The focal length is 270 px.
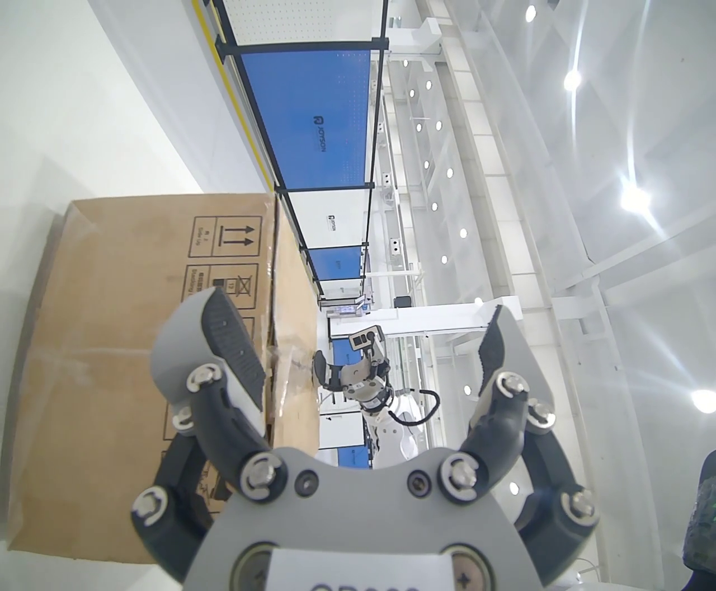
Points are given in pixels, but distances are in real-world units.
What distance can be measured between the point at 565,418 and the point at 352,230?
15.036 feet

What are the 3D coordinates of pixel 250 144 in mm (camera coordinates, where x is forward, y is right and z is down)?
(2226, -969, -1293)

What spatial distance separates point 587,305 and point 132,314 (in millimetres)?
5257

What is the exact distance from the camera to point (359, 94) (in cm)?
202.7

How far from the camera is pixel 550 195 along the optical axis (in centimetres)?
439.2

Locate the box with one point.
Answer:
[112,358]

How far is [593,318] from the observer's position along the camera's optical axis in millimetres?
3887

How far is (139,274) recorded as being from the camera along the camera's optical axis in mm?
155

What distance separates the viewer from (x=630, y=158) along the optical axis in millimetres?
3111

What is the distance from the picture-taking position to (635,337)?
125.95 inches

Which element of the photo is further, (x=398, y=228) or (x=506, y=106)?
(x=398, y=228)

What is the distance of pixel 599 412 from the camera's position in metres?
3.681

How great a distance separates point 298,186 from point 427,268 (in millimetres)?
4605

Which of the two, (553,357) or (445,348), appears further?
(445,348)

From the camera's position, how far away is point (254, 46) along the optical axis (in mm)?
1690

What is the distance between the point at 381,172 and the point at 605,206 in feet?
15.219

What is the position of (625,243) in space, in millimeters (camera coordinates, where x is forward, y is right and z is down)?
(3318, 3449, -690)

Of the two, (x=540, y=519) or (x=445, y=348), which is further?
(x=445, y=348)
